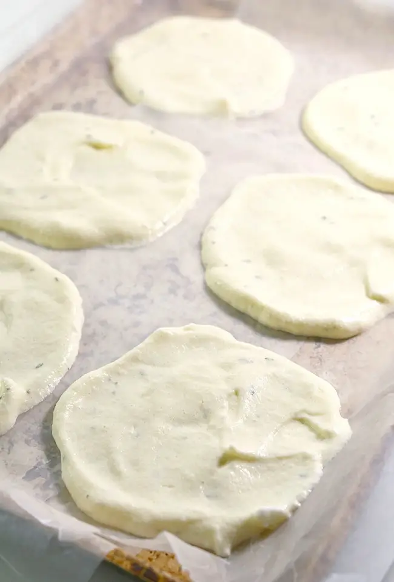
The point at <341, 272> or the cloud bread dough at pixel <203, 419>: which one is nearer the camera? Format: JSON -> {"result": "cloud bread dough at pixel <203, 419>"}
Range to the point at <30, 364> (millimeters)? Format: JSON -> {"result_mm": 432}
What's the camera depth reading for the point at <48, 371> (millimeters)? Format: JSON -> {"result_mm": 428}
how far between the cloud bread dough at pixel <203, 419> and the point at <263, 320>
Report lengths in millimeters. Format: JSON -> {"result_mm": 65}
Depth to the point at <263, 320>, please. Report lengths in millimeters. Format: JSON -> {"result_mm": 453}
